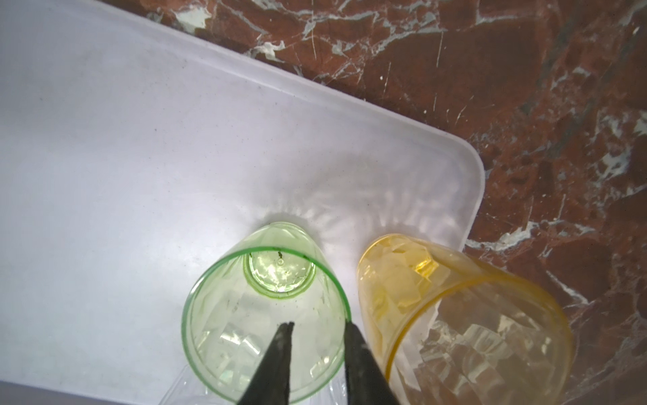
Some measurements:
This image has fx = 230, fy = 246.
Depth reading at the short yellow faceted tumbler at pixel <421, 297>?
3.7 inches
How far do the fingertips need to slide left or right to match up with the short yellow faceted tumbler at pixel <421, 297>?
right 1.7 inches
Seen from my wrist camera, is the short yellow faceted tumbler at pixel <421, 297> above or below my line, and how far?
up 0.5 inches
